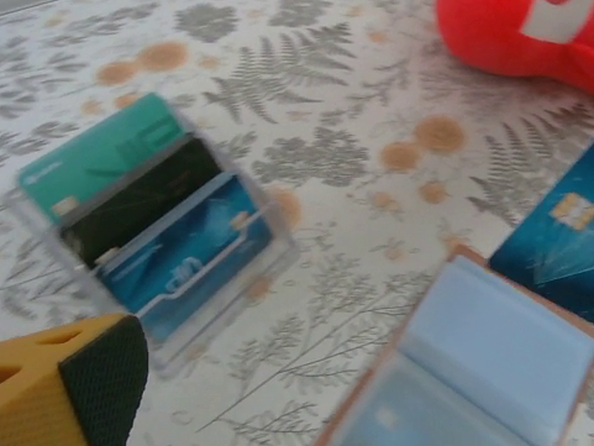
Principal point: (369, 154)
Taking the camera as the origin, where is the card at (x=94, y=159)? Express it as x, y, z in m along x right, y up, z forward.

(-0.158, -0.003, 0.276)

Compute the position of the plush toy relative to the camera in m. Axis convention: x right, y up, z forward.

(0.107, 0.102, 0.361)

